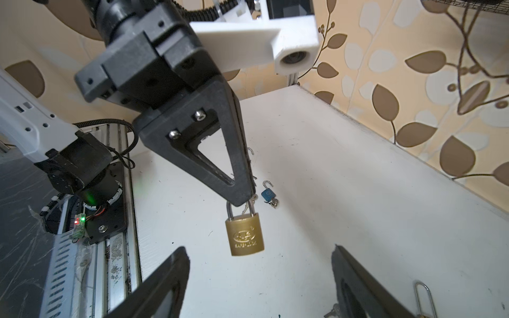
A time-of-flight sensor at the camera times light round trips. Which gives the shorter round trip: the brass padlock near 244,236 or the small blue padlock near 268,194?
the brass padlock
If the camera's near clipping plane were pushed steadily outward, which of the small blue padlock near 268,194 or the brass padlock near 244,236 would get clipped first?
the brass padlock
